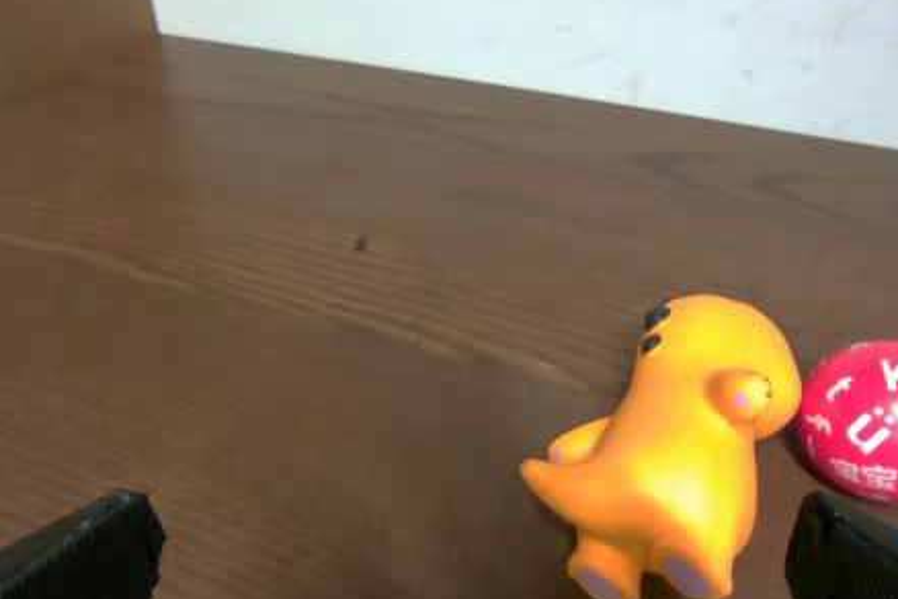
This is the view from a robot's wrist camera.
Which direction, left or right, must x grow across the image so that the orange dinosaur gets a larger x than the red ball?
left

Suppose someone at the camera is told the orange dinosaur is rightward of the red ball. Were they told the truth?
no

